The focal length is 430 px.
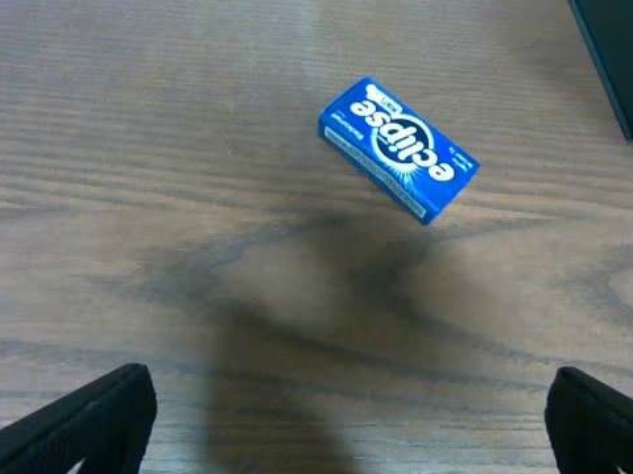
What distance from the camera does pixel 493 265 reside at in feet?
0.688

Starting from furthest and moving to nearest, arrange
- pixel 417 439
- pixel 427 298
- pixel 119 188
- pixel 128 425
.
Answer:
pixel 119 188
pixel 427 298
pixel 417 439
pixel 128 425

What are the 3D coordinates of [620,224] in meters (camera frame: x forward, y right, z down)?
(0.218, 0.164, -0.007)

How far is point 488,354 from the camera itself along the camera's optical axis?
0.194 meters

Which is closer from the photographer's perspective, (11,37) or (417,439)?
(417,439)

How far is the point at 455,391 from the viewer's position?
0.188 m

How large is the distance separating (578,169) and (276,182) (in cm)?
16.8

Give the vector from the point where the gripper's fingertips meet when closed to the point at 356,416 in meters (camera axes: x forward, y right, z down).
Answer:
(0.090, 0.012, 0.044)

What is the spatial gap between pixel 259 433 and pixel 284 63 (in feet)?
0.651

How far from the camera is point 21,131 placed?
0.773 feet

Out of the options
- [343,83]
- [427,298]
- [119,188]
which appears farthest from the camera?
[343,83]

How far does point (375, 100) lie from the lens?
0.711 ft

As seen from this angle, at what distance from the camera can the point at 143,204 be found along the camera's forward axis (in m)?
0.220

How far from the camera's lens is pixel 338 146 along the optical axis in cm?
22.3

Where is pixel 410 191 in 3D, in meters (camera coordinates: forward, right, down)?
(0.200, 0.045, -0.022)

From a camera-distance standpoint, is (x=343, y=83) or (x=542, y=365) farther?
(x=343, y=83)

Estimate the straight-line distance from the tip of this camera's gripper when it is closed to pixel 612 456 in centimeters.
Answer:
5.2

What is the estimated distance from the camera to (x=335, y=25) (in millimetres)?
264

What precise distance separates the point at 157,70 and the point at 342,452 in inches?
8.81

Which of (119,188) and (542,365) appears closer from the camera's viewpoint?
(542,365)

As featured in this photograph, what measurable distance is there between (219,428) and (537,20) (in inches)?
11.92

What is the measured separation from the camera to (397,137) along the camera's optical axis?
208 millimetres

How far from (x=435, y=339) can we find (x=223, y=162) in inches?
5.50

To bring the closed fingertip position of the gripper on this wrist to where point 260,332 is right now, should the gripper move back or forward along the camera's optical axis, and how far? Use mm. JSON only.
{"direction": "forward", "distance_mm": 103}

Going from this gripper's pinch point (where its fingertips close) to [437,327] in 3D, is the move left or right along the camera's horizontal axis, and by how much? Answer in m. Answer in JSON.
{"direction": "right", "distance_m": 0.051}

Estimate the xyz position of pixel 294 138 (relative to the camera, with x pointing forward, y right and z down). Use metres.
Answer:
(0.235, -0.011, -0.053)

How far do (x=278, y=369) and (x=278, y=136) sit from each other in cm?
12.2
